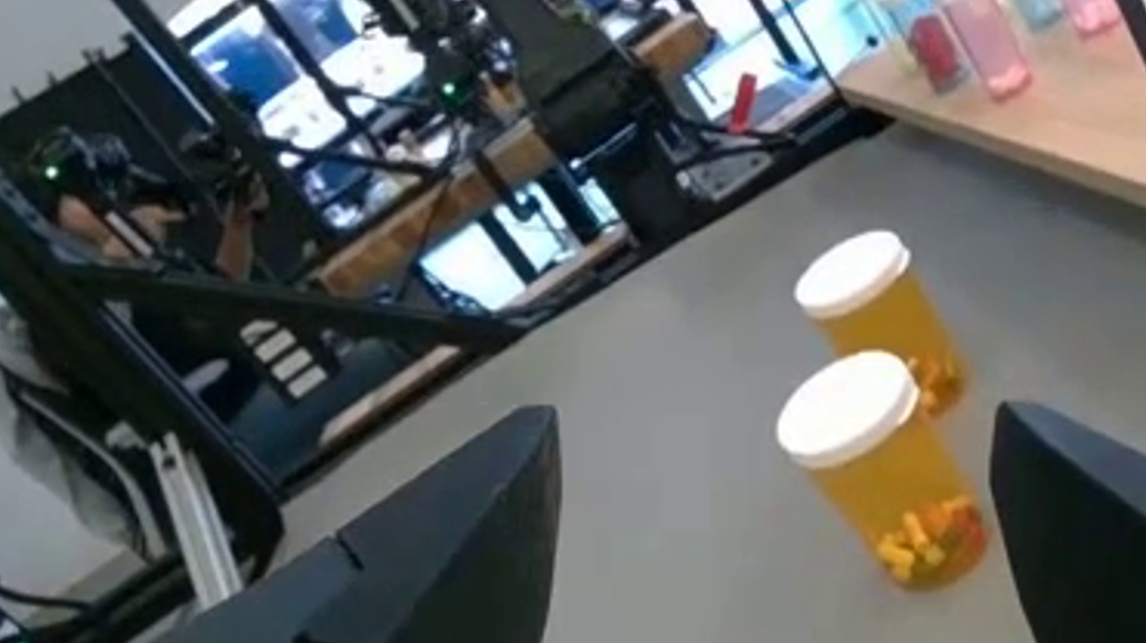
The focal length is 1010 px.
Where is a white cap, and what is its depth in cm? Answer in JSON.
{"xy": [851, 403], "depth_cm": 31.4}
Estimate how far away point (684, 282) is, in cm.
70.9
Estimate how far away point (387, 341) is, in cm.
82.0
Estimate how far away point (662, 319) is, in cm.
67.7
